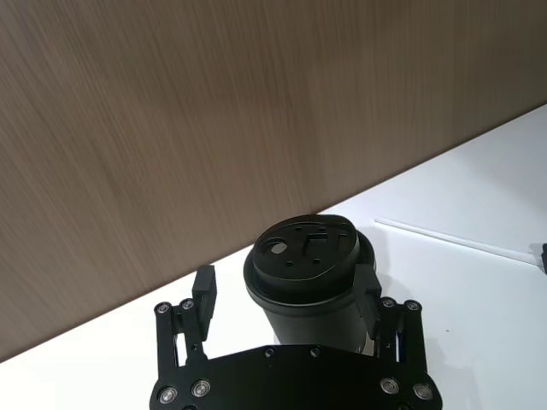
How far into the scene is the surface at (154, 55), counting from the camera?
~0.283m
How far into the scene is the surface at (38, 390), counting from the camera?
~0.310m
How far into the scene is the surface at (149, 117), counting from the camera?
~0.304m
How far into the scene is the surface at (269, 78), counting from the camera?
~0.333m
